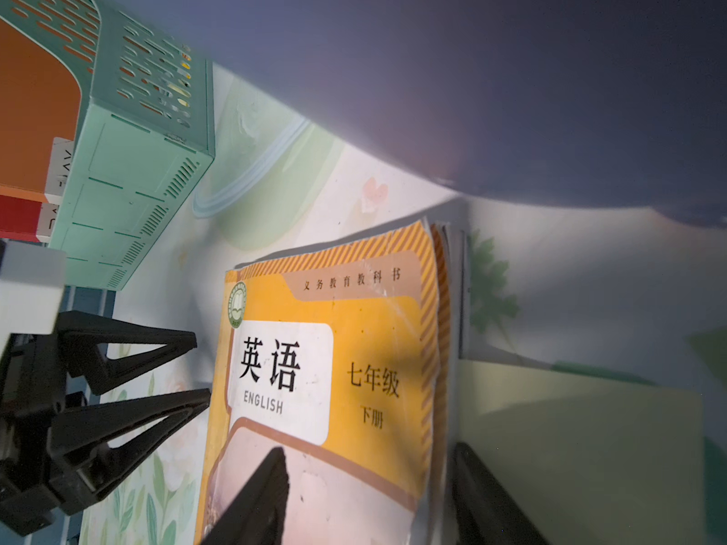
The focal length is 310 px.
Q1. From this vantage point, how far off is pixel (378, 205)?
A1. 14.5 cm

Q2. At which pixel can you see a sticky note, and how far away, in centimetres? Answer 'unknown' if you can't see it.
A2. (581, 448), 8.5 cm

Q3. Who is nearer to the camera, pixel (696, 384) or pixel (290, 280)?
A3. Pixel (696, 384)

